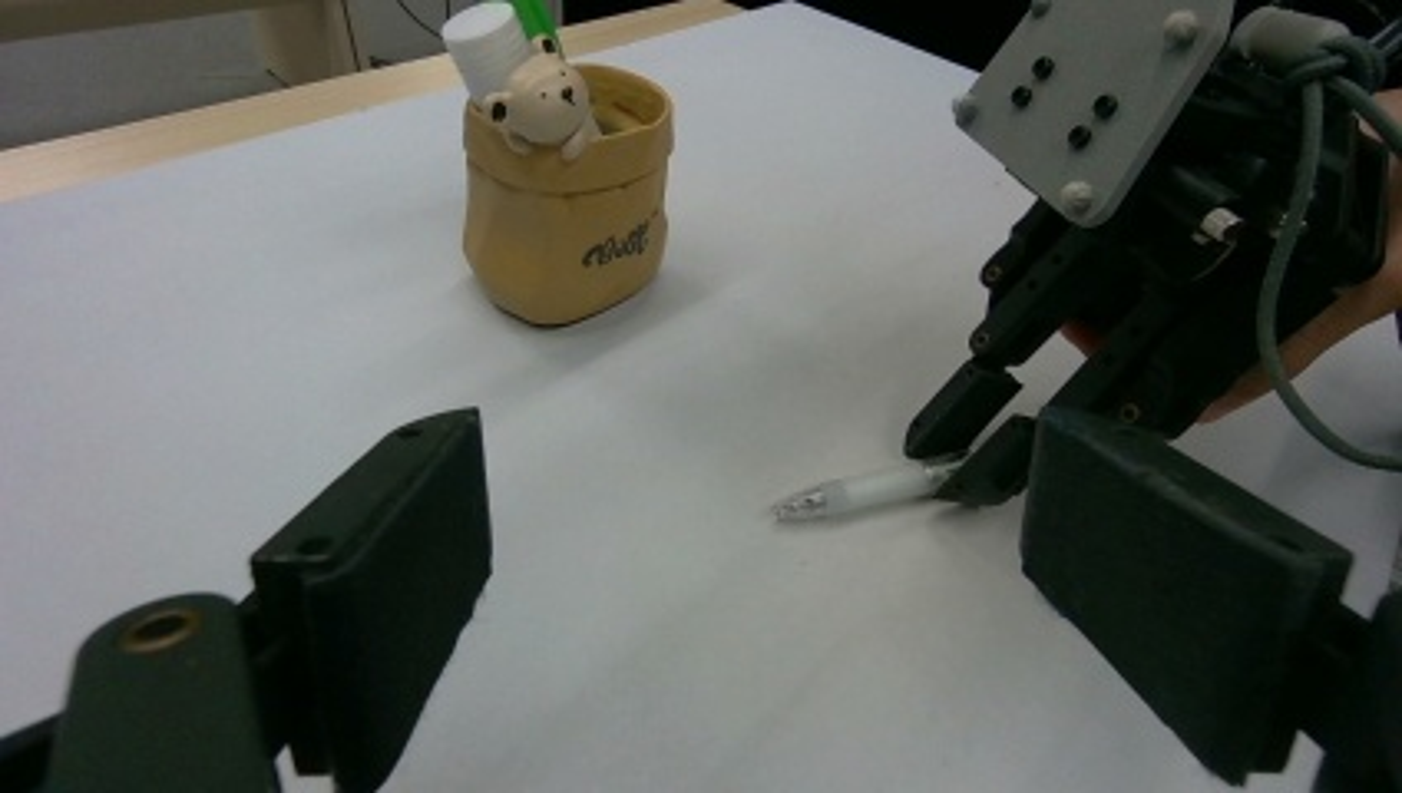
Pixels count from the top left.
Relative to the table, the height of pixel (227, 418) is 0 centimeters.
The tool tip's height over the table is 11 centimeters.
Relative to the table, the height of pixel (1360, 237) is 12 centimeters.
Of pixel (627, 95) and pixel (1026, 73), pixel (1026, 73) is higher.
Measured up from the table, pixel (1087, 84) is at 14 centimeters.
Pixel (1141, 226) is 11 centimeters above the table.
